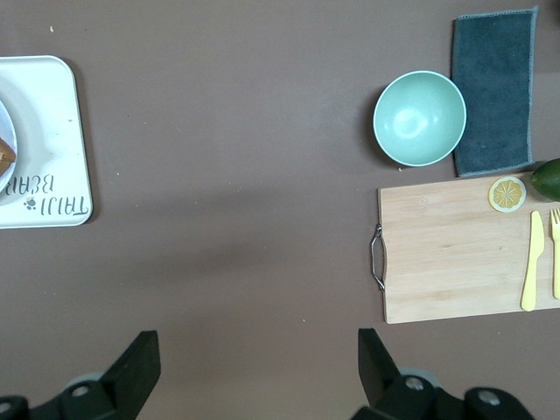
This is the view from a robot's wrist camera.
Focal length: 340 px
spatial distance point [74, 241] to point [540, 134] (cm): 78.3
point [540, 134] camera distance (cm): 53.2
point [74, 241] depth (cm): 57.0
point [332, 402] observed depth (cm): 61.9
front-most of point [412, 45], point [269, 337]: point [412, 45]
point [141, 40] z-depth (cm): 51.3
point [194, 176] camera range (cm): 54.9
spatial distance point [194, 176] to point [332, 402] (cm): 47.6
